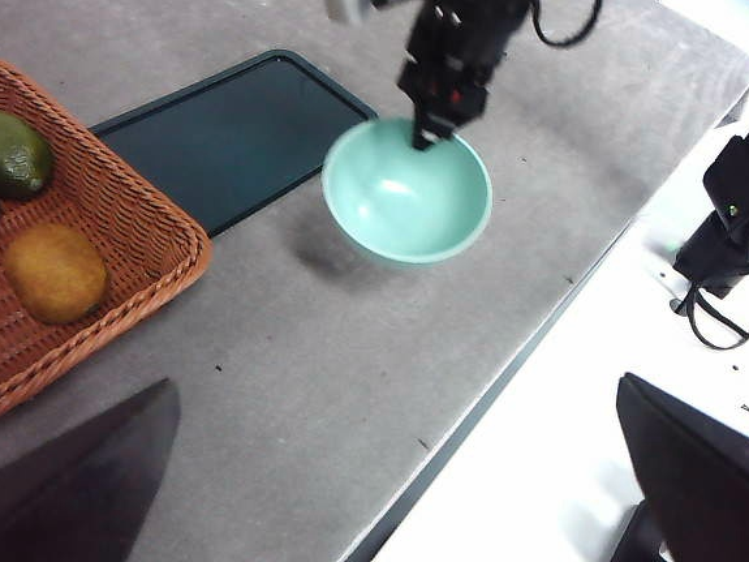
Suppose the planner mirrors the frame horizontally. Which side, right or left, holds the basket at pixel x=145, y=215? Right
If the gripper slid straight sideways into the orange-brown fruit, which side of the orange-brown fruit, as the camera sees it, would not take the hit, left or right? Left
